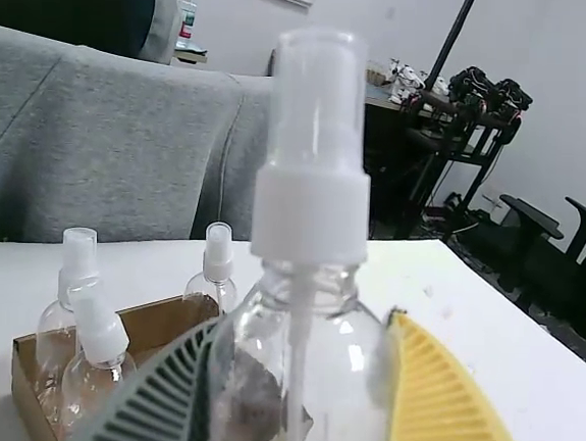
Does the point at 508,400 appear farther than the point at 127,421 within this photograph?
Yes

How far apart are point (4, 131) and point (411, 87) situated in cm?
181.0

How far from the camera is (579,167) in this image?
2132 millimetres

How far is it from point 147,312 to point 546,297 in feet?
4.422

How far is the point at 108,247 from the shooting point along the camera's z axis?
1.631 ft

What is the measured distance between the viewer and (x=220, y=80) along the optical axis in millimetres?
499

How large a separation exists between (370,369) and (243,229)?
0.521 m

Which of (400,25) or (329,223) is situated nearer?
(329,223)

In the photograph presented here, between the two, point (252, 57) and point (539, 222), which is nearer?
point (539, 222)

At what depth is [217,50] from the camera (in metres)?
2.198

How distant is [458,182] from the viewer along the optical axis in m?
2.337

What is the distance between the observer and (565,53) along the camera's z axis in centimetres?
217.7

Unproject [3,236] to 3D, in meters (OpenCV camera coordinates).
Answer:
(-0.306, 0.017, 0.483)

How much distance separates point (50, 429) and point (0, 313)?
0.157 m

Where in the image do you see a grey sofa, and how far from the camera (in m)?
[81, 137], 0.449 m

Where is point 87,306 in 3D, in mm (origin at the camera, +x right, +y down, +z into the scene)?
(-109, 46, 241)

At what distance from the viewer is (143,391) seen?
8.9cm

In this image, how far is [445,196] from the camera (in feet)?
7.846
